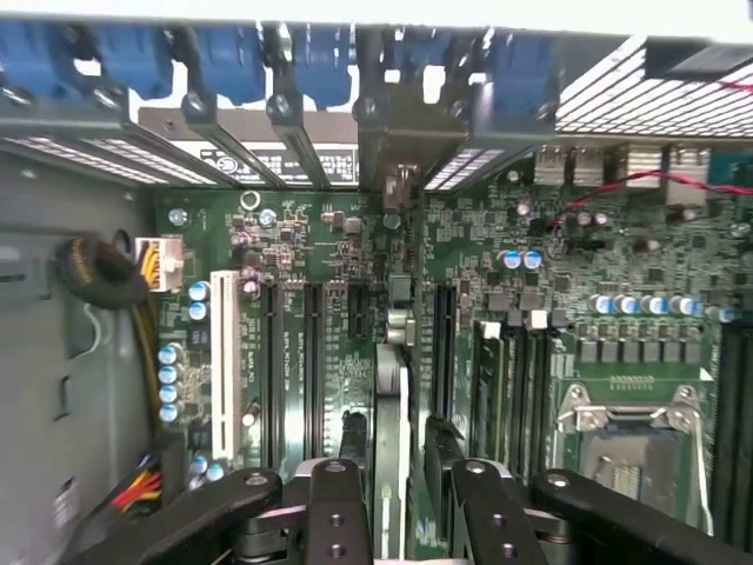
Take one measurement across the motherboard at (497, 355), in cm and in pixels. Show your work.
Real size ≈ 27.4 cm
Opposite edges: (163, 385), (722, 335)
Apparent size = √((722 − 163)² + (385 − 335)²) = 561 px
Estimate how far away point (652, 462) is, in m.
0.230
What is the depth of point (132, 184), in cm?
20.0
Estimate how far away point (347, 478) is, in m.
0.100
